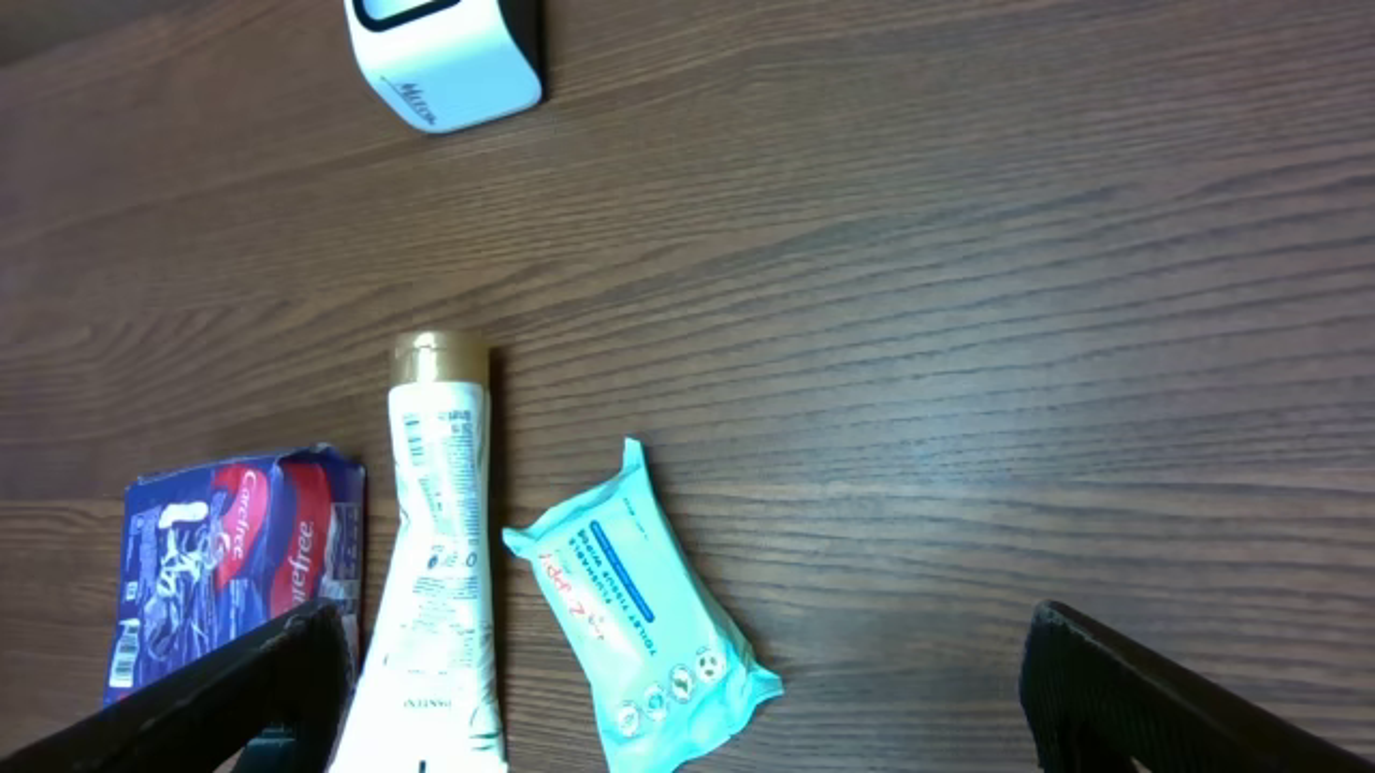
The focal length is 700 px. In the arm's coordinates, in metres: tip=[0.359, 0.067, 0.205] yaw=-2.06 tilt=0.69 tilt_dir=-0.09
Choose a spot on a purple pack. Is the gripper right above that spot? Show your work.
Purple pack: pixel (241, 546)
Spot straight below the gripper: (841, 563)
Offset right in the picture ≈ -0.269 m
Offset up in the picture ≈ 0.004 m
Picture right, in the arm's axes = (cos(yaw), sin(yaw)) = (cos(-2.06), sin(-2.06)) = (-0.470, -0.883)
Picture up, in the arm's axes = (-sin(yaw), cos(yaw)) = (0.883, -0.470)
Move = offset right × picture right + offset up × picture up = -0.269 × (-0.470, -0.883) + 0.004 × (0.883, -0.470) = (0.130, 0.236) m
New position = tip + move = (0.359, 0.067) + (0.130, 0.236) = (0.489, 0.303) m
Distance to move = √(0.130² + 0.236²) = 0.269 m
Lined up (within 0.02 m)? 0.269 ≥ 0.02, so no
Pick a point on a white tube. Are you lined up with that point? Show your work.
White tube: pixel (422, 728)
Spot straight below the gripper: (841, 563)
Offset right in the picture ≈ -0.182 m
Offset up in the picture ≈ -0.074 m
Picture right, in the arm's axes = (cos(yaw), sin(yaw)) = (cos(-2.06), sin(-2.06)) = (-0.470, -0.883)
Picture up, in the arm's axes = (-sin(yaw), cos(yaw)) = (0.883, -0.470)
Move = offset right × picture right + offset up × picture up = -0.182 × (-0.470, -0.883) + (-0.074) × (0.883, -0.470) = (0.020, 0.195) m
New position = tip + move = (0.359, 0.067) + (0.020, 0.195) = (0.379, 0.262) m
Distance to move = √(0.020² + 0.195²) = 0.196 m
Lined up (within 0.02 m)? 0.196 ≥ 0.02, so no
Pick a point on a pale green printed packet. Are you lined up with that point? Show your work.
Pale green printed packet: pixel (679, 679)
Spot straight below the gripper: (841, 563)
Offset right in the picture ≈ -0.062 m
Offset up in the picture ≈ -0.045 m
Picture right, in the arm's axes = (cos(yaw), sin(yaw)) = (cos(-2.06), sin(-2.06)) = (-0.470, -0.883)
Picture up, in the arm's axes = (-sin(yaw), cos(yaw)) = (0.883, -0.470)
Move = offset right × picture right + offset up × picture up = -0.062 × (-0.470, -0.883) + (-0.045) × (0.883, -0.470) = (-0.011, 0.076) m
New position = tip + move = (0.359, 0.067) + (-0.011, 0.076) = (0.348, 0.143) m
Distance to move = √((-0.011)² + 0.076²) = 0.077 m
Lined up (within 0.02 m)? 0.077 ≥ 0.02, so no
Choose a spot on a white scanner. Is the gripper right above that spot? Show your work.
White scanner: pixel (445, 52)
Spot straight below the gripper: (841, 563)
Offset right in the picture ≈ -0.182 m
Offset up in the picture ≈ 0.251 m
Picture right, in the arm's axes = (cos(yaw), sin(yaw)) = (cos(-2.06), sin(-2.06)) = (-0.470, -0.883)
Picture up, in the arm's axes = (-sin(yaw), cos(yaw)) = (0.883, -0.470)
Move = offset right × picture right + offset up × picture up = -0.182 × (-0.470, -0.883) + 0.251 × (0.883, -0.470) = (0.307, 0.043) m
New position = tip + move = (0.359, 0.067) + (0.307, 0.043) = (0.666, 0.110) m
Distance to move = √(0.307² + 0.043²) = 0.310 m
Lined up (within 0.02 m)? 0.310 ≥ 0.02, so no
